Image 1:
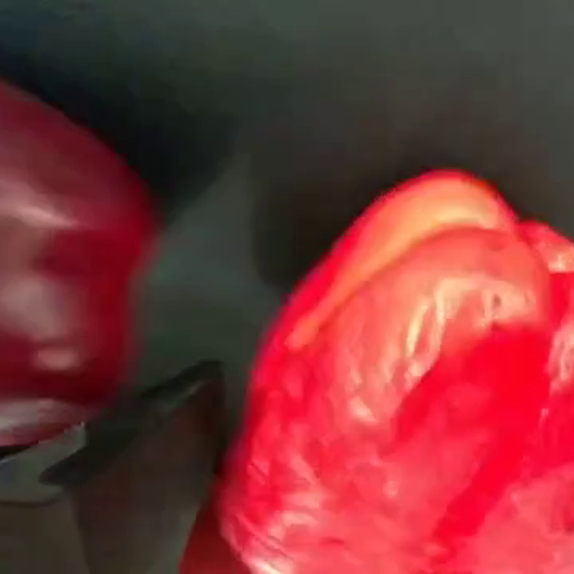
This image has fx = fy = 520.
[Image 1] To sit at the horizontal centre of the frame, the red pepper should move left.
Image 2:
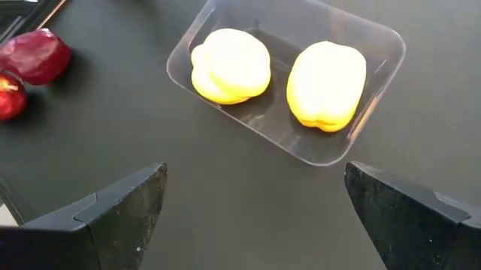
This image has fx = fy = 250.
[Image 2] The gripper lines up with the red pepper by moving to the left.
